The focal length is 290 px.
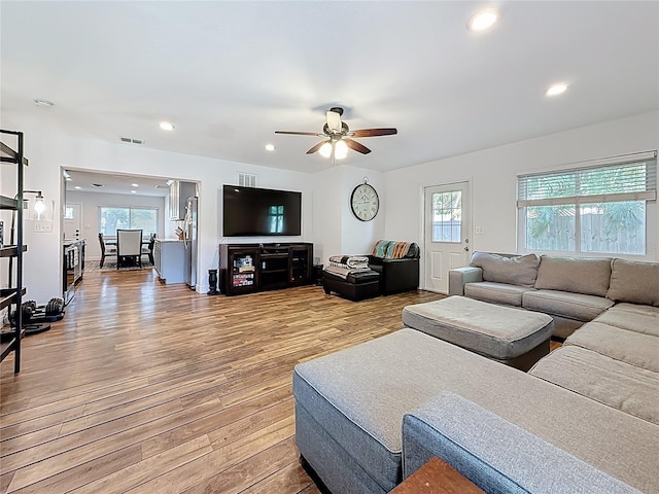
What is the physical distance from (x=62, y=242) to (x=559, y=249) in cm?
671

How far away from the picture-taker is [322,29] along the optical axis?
1.85m

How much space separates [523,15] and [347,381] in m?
2.29

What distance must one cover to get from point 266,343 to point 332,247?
3184 millimetres

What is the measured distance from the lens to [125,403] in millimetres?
1888

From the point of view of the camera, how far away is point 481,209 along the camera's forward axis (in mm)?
4590

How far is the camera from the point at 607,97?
2773 millimetres

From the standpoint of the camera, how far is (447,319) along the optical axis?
7.24ft

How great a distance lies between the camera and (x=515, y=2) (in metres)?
1.63

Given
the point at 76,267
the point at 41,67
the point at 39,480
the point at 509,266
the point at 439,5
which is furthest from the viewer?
the point at 76,267

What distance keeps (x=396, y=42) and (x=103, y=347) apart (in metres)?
3.59

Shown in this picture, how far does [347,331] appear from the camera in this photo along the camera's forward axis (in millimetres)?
3191

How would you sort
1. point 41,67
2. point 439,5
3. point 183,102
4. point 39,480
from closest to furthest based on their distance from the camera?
point 39,480
point 439,5
point 41,67
point 183,102

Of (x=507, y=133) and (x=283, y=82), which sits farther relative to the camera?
(x=507, y=133)

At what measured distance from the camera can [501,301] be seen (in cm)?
333

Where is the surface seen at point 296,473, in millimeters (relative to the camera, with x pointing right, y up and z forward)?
(-160, -1084, 1385)

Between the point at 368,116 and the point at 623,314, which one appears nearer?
the point at 623,314

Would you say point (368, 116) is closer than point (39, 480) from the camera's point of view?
No

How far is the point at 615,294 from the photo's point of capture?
2.82m

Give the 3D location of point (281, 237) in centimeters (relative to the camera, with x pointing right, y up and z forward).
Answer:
(-99, 20, 598)

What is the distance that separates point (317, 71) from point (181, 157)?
3.36 meters

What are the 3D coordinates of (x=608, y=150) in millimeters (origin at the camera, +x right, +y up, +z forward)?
(3267, 1129, 3402)

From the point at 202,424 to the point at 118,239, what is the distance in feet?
25.9
